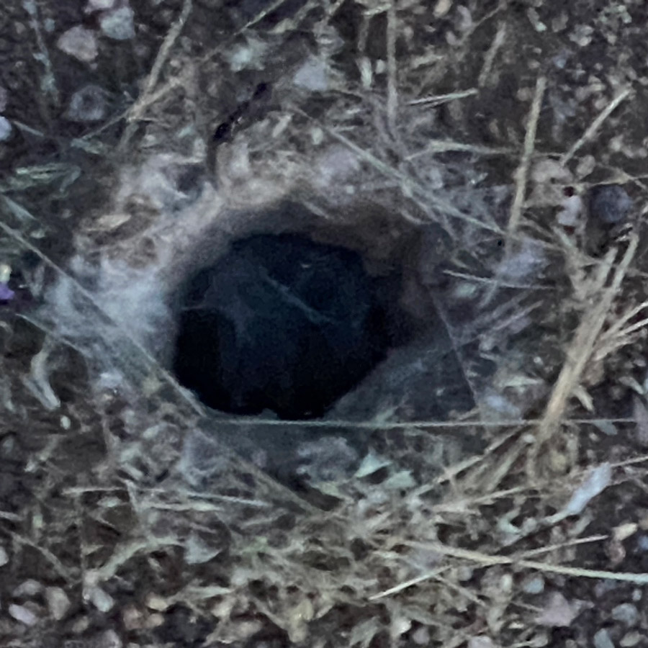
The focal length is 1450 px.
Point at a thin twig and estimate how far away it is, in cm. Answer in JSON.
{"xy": [582, 351], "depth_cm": 17.3}
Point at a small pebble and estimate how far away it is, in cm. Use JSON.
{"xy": [609, 204], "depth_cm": 17.6}
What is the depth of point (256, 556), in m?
0.17
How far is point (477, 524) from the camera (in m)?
0.17
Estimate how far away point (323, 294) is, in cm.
19.0
